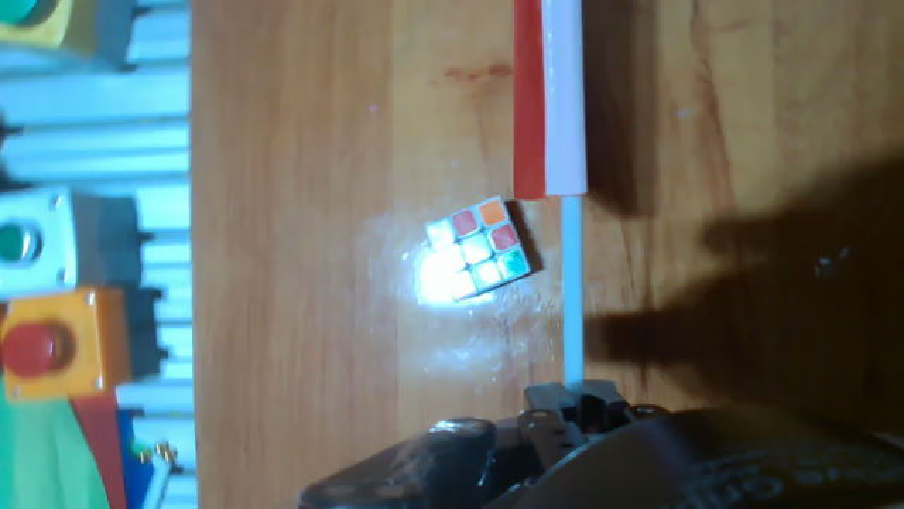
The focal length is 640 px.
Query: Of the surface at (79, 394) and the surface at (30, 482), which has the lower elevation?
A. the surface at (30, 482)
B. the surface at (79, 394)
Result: A
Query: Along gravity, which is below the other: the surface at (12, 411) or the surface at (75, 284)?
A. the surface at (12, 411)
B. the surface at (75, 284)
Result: A
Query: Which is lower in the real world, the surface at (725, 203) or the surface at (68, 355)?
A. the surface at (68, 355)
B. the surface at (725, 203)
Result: B
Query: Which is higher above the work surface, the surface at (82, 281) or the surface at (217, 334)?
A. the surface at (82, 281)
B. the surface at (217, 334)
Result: A
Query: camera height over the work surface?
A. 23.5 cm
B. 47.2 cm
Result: B
